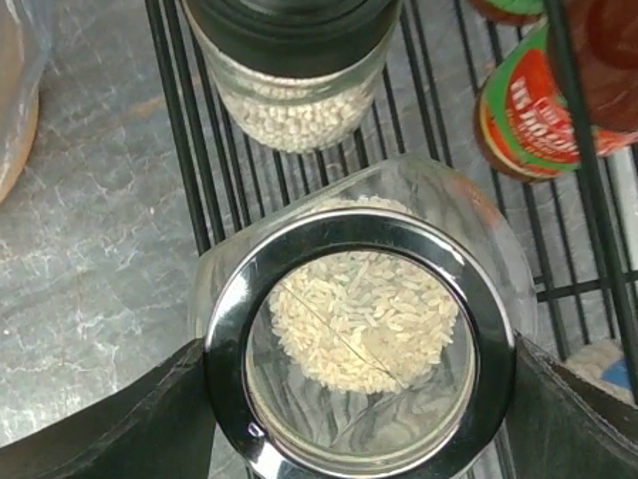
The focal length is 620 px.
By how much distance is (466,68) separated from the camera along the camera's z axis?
0.405 m

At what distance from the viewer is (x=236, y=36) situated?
0.161 m

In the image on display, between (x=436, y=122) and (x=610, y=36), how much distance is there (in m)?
0.245

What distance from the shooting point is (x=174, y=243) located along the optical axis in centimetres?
39.8

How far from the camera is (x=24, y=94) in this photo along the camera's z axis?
22.9cm

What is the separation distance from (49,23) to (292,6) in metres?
0.119

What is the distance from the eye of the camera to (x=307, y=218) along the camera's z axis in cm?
13.2

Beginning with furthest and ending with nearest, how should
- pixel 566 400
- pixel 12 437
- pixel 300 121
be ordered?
1. pixel 12 437
2. pixel 300 121
3. pixel 566 400

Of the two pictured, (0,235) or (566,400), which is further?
(0,235)

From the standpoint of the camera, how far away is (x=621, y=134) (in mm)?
182

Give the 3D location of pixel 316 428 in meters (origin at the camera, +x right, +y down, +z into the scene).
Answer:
(0.000, 0.042, 0.135)

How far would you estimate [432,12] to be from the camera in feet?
1.342

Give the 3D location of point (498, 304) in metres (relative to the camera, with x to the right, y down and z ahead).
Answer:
(0.038, 0.014, 0.128)

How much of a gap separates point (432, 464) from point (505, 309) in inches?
1.47

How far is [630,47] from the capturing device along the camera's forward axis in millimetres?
152

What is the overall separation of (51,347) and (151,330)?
61 mm

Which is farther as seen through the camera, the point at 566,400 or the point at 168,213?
the point at 168,213

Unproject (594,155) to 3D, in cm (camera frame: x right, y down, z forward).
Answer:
(7.4, -2.2, 16.0)

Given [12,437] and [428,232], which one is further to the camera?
[12,437]

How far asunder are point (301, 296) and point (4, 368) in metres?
0.323

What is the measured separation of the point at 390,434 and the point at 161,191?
300 mm

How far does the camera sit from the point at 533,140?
213 mm

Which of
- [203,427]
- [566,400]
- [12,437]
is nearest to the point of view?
[566,400]
